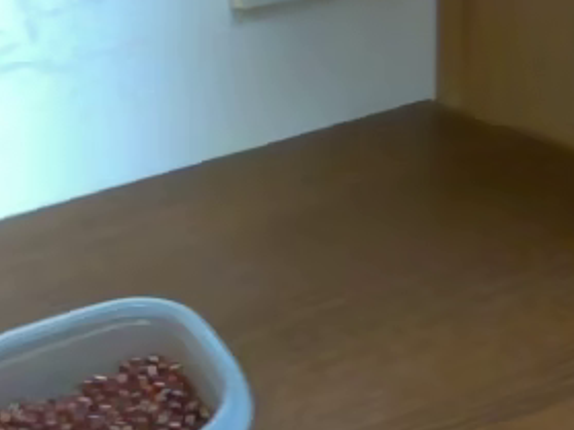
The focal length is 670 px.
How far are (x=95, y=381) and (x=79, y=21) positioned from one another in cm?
37.2

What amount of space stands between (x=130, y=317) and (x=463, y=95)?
0.57 metres

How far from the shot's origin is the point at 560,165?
0.62m

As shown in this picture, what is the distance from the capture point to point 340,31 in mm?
716

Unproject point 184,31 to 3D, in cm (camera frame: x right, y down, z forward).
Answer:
(-9.8, -17.3, 62.7)

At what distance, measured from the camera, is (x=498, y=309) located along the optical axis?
16.97 inches

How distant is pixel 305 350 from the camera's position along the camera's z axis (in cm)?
40.3

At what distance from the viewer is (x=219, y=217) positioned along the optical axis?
57.0cm

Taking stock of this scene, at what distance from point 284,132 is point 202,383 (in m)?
0.46

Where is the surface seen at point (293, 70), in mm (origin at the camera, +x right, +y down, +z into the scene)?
(4, -149, 703)

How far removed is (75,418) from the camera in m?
0.30

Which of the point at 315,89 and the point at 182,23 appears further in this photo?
the point at 315,89

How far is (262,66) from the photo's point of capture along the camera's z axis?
68.3cm

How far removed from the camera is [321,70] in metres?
0.72

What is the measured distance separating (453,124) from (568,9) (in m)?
0.15

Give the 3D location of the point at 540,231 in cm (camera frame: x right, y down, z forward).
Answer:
(18.2, 1.2, 51.6)

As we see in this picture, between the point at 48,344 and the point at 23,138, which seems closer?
the point at 48,344

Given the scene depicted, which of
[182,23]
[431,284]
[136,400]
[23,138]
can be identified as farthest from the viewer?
[182,23]

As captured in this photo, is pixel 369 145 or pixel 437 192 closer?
pixel 437 192

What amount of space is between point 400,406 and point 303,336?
7.9 cm

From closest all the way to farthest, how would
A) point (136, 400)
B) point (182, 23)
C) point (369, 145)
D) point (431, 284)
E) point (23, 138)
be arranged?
point (136, 400)
point (431, 284)
point (23, 138)
point (182, 23)
point (369, 145)

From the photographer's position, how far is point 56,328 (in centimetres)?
30.9

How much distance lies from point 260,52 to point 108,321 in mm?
423
